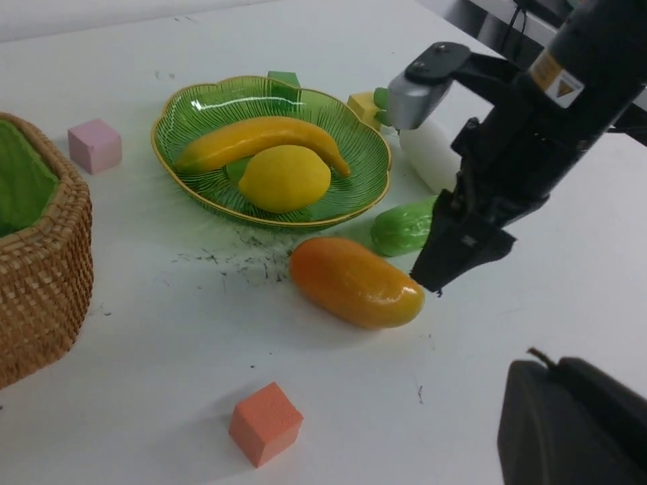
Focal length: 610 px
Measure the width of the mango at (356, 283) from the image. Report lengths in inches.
2.4 in
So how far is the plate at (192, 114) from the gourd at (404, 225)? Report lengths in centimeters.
26.3 cm
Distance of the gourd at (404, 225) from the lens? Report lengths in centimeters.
58.4 cm
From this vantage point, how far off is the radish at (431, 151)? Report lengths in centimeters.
67.0 cm
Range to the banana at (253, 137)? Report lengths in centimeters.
62.8 cm
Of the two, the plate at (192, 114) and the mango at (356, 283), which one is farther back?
the plate
